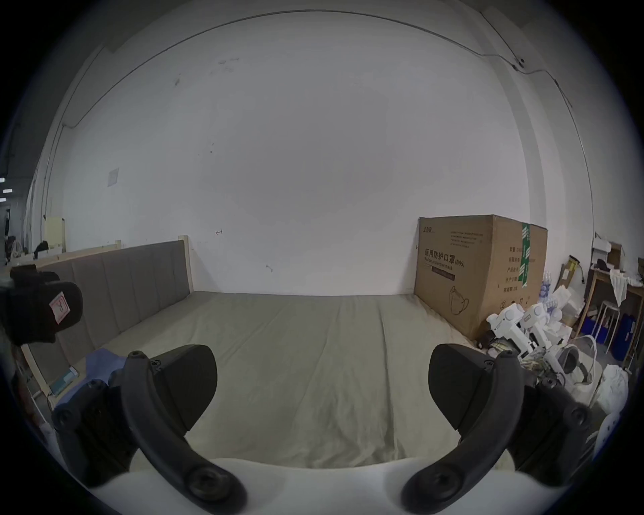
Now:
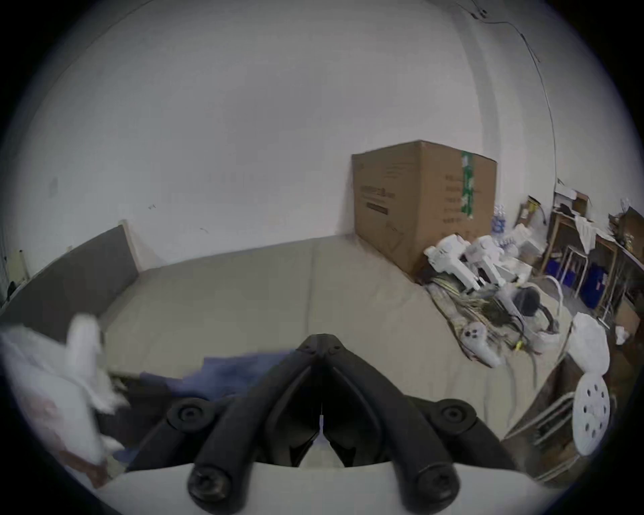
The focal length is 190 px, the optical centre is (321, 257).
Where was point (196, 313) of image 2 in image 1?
[264, 353]
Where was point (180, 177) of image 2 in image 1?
[253, 211]
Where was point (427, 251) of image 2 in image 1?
[489, 319]
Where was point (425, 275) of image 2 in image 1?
[485, 340]
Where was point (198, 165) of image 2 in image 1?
[274, 204]
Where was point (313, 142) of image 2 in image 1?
[386, 202]
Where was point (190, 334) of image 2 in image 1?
[259, 374]
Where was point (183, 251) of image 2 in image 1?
[242, 283]
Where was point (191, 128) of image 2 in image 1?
[271, 167]
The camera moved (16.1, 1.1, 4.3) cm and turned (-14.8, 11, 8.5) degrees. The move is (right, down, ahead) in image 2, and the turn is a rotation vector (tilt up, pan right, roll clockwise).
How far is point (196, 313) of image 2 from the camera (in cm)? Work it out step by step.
Same point in image 1: (264, 353)
Lens distortion: too large to triangulate
Depth: about 53.3 cm
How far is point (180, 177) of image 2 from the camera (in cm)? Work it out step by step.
Same point in image 1: (253, 211)
Lens distortion: too large to triangulate
Depth: about 82.8 cm
